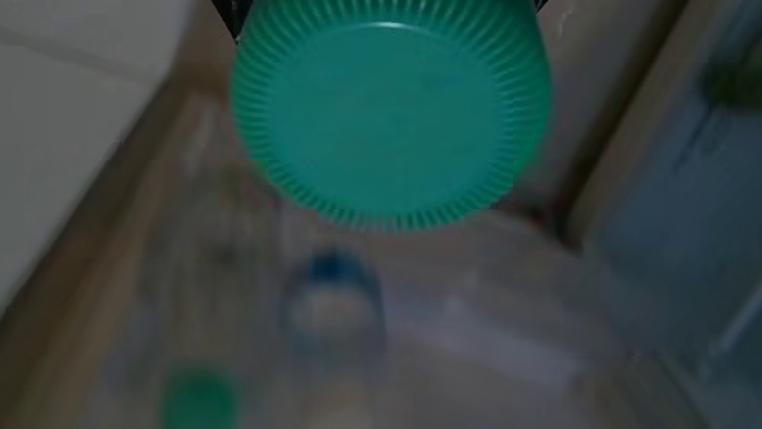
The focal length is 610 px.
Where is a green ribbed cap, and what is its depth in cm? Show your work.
Location: (390, 96)
Edge pixels: (232, 72), (547, 72)
Size in pixels = 547 − 232 = 315 px
True size ≈ 3.4 cm
Distance from the camera = focal length × true size ÷ size in pixels = 610 × 3.4 ÷ 315 = 6.6 cm
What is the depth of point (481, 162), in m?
0.070
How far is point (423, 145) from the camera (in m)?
0.069
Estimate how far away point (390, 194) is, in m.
0.074
